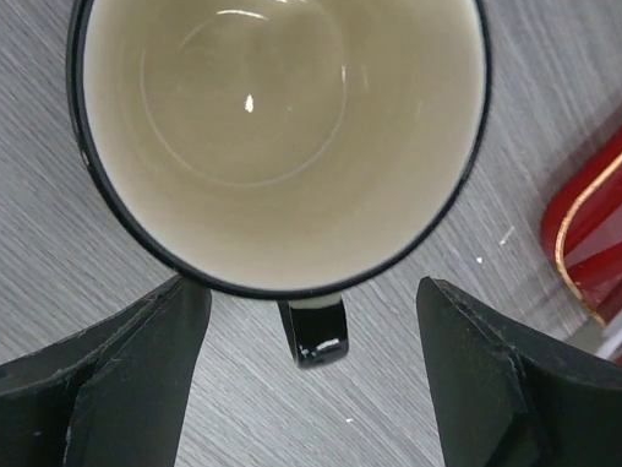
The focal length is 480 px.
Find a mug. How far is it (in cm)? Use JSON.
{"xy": [279, 94], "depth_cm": 17.7}
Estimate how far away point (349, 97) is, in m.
0.18
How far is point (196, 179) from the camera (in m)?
0.18
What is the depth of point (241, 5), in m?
0.16
